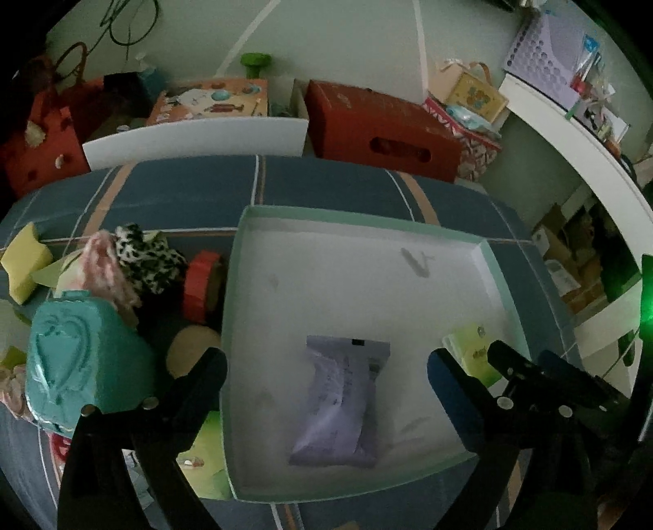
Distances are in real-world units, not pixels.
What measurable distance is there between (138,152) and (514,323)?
0.56 m

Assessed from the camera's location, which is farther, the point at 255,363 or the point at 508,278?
the point at 508,278

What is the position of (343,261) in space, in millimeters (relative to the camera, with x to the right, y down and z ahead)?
(16, -17, 231)

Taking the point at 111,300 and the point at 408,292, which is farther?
the point at 408,292

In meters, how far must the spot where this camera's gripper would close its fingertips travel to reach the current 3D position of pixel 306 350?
0.05

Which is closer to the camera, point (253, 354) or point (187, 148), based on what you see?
point (253, 354)

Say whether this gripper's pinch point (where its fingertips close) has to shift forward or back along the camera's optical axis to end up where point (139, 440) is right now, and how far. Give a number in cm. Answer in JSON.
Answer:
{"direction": "back", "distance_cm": 8.5}

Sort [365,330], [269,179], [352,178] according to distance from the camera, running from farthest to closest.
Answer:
[352,178] > [269,179] > [365,330]

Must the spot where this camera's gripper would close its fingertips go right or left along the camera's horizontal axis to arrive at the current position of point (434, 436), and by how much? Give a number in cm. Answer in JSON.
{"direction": "right", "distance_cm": 8.8}

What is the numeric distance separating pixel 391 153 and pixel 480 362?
1.315 feet

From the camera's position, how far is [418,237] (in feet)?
0.86

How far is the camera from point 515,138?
654 millimetres

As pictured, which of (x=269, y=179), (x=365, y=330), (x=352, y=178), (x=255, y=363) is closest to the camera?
(x=255, y=363)

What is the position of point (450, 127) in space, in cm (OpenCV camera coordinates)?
(30.4, -37.1, 47.6)

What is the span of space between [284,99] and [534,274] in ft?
2.12

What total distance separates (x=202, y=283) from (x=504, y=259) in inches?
14.97

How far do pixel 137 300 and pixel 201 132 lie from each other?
28.2 centimetres

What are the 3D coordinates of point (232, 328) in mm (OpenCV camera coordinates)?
(-66, 35, 167)

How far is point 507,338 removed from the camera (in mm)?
225

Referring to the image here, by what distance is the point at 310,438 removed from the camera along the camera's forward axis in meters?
0.14

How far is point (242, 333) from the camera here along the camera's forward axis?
0.572 feet

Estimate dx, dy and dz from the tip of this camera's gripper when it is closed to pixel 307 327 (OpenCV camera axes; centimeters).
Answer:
(-1.4, 0.2, 5.9)

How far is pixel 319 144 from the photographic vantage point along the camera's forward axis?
413 millimetres

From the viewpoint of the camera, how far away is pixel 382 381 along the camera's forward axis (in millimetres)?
180

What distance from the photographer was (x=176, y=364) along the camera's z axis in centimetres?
14.5

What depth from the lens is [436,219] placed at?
30.9 centimetres

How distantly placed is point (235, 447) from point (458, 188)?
0.48 meters
